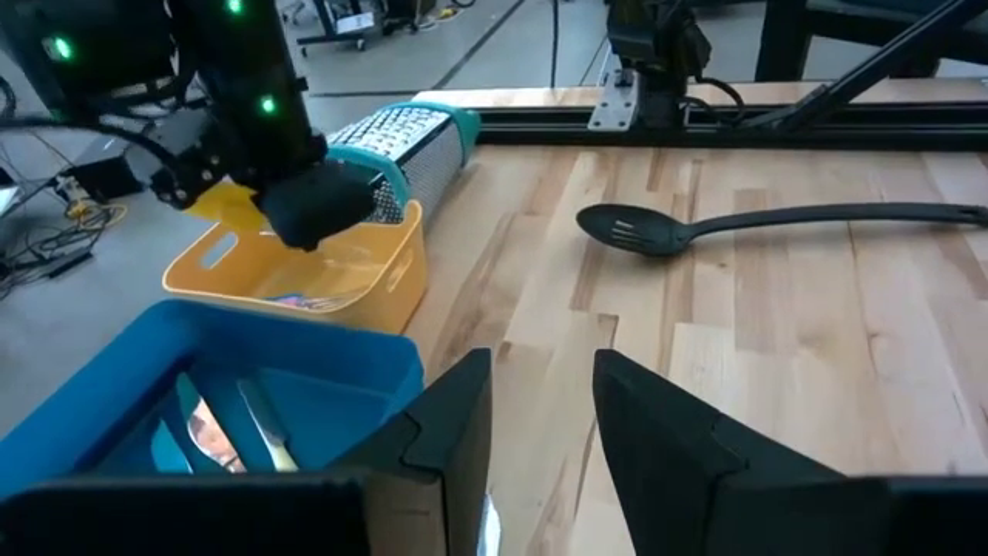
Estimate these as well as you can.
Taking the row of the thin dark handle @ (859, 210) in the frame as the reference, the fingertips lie below it.
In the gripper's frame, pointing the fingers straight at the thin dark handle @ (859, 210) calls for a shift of 0.30 metres right and 0.03 metres down.
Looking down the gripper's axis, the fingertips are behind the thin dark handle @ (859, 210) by 0.33 metres.
